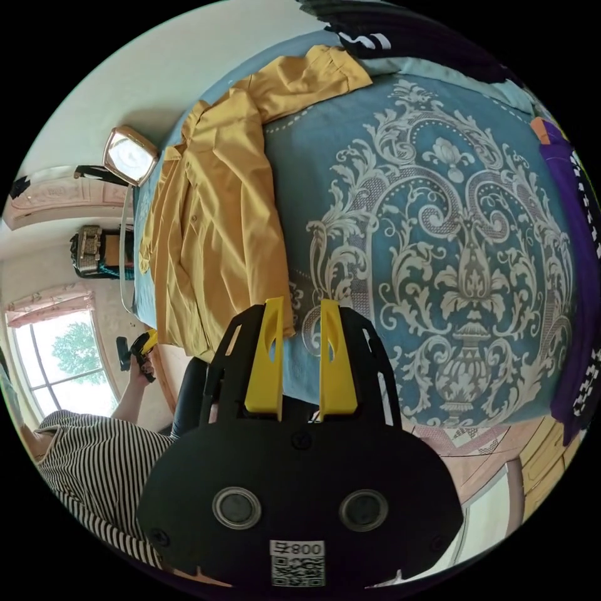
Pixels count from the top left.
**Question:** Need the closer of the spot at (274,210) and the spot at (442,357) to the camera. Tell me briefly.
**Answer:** Going with the spot at (442,357).

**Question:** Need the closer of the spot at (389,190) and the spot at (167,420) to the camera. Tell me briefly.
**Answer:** Going with the spot at (389,190).

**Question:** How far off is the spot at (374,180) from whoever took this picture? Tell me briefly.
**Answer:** 150mm, roughly.

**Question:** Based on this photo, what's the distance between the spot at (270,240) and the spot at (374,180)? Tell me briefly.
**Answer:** Around 137mm.

